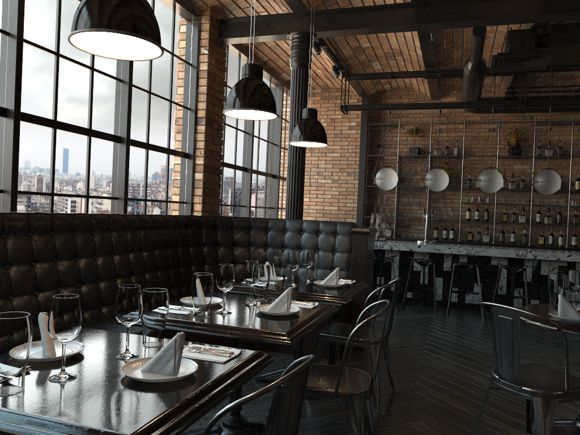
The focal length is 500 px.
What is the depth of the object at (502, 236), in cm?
874.8
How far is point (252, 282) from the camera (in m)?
2.715
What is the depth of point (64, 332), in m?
1.440
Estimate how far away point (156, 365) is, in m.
1.498
